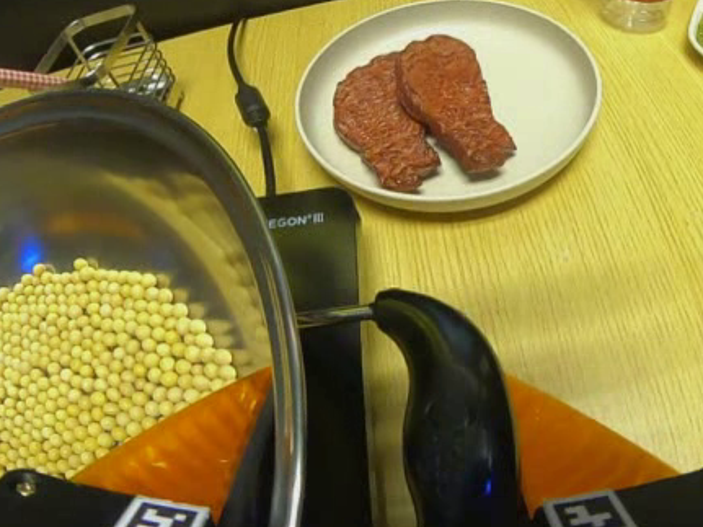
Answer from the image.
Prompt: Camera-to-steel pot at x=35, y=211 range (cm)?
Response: 20.8 cm

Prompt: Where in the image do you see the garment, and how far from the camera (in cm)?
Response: Not in frame

